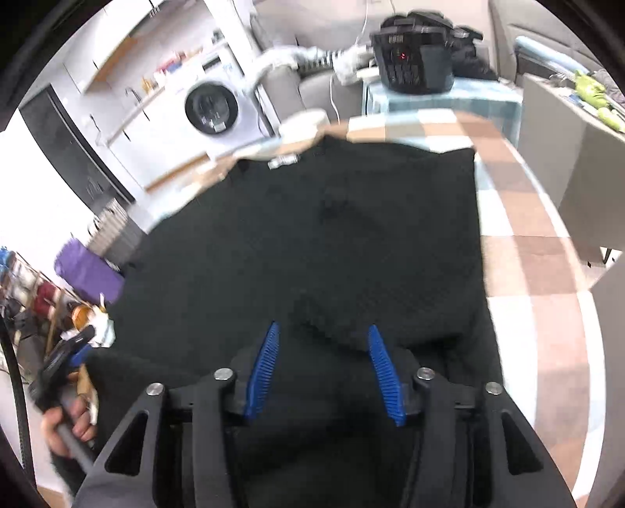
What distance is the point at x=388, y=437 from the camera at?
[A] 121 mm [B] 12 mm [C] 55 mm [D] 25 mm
A
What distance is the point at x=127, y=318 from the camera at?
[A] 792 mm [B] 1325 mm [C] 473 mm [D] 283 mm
D
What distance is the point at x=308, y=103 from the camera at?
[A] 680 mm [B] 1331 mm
B
